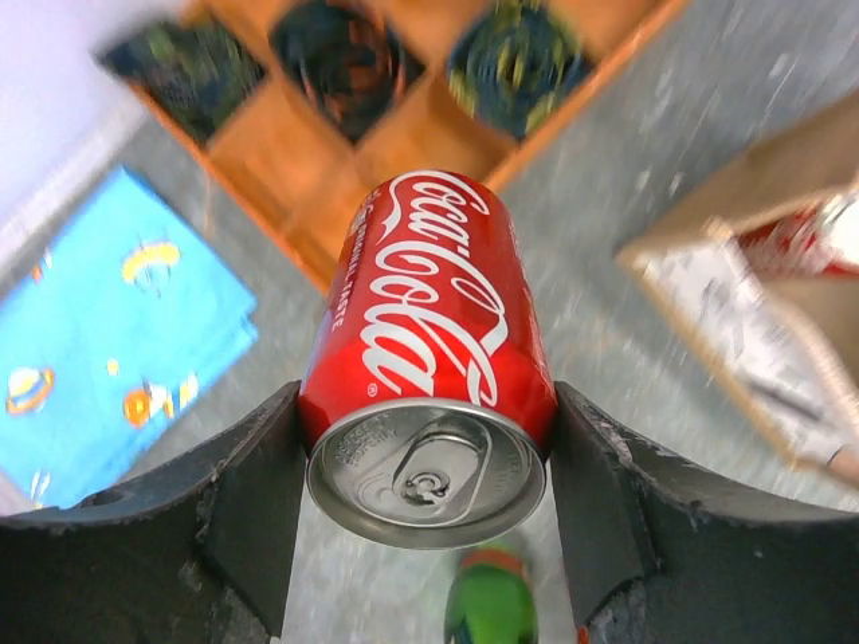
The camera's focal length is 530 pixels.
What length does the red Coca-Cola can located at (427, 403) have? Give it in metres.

It's 0.114 m long.

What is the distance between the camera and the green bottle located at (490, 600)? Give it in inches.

Close to 14.3 in.

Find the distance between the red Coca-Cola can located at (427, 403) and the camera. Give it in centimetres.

Maybe 10.4 cm.

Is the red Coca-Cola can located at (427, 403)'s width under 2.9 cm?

No

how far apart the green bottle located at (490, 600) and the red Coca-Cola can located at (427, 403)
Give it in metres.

Just about 0.316 m.

